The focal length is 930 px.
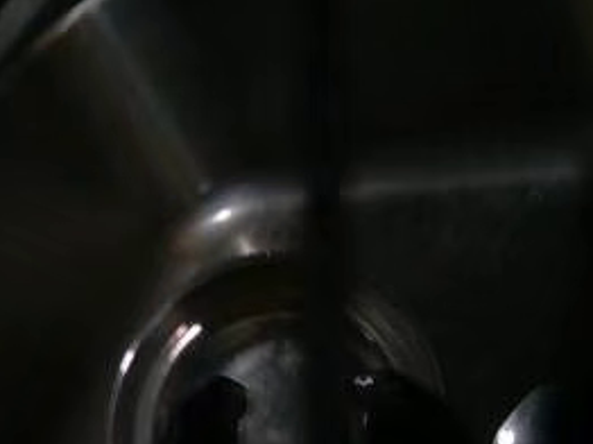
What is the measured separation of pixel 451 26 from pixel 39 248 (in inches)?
9.84

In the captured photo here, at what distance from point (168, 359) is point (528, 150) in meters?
0.220

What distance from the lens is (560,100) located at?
481 mm

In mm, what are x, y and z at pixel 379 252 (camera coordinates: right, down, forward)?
(46, 17, 517)

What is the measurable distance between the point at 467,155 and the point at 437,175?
0.069 ft

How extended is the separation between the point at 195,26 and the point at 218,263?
5.54 inches

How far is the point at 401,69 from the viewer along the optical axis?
499mm

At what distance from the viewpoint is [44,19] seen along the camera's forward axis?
52.5 centimetres

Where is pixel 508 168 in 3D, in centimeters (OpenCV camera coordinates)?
(11.3, -2.8, 50.7)

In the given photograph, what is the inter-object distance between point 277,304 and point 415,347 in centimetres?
6.8

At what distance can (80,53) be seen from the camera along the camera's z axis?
525 mm

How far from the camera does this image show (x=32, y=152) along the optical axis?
20.05 inches

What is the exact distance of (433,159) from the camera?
52.7 centimetres

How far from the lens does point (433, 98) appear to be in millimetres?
504

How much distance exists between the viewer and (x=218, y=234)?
581 millimetres

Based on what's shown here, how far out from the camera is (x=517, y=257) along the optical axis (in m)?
0.477

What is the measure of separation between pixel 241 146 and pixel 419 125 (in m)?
0.110

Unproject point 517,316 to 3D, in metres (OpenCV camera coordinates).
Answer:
(0.107, 0.046, 0.454)
